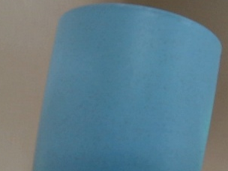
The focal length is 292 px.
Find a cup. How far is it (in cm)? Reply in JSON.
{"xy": [126, 133], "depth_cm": 10.0}
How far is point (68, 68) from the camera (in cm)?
10.9
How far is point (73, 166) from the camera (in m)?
0.101
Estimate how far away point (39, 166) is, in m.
0.112
